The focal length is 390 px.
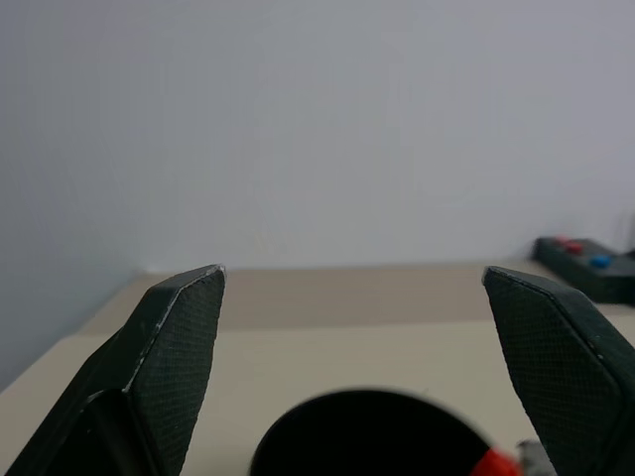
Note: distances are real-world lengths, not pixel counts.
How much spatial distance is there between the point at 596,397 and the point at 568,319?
13 mm

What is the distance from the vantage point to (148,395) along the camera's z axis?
0.200 feet

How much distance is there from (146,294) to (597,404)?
80 millimetres

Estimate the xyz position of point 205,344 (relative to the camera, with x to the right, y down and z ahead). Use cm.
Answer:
(-2.5, 2.3, 8.7)

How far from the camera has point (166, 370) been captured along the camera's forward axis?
0.218 ft

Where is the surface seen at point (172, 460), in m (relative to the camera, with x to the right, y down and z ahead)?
(-0.026, 0.038, 0.067)

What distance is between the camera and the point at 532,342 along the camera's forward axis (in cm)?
7.9

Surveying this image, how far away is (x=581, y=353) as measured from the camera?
0.210ft

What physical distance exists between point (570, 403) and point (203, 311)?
72 millimetres

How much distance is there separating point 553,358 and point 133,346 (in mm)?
74

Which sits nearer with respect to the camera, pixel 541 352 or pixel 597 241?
pixel 541 352

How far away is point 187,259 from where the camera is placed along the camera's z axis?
1.979 ft

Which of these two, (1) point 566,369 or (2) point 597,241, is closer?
(1) point 566,369

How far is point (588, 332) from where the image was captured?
0.064 metres

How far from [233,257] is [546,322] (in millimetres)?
566

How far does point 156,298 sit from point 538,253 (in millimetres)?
691

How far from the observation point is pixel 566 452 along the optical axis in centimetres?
6.9

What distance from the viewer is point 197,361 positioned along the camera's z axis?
8.1 cm

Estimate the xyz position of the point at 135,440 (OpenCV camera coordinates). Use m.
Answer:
(-0.029, 0.031, 0.060)

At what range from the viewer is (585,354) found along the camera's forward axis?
0.063 metres

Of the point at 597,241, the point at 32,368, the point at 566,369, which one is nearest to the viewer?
the point at 566,369

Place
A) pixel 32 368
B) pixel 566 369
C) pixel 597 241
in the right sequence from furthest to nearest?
pixel 597 241 → pixel 32 368 → pixel 566 369
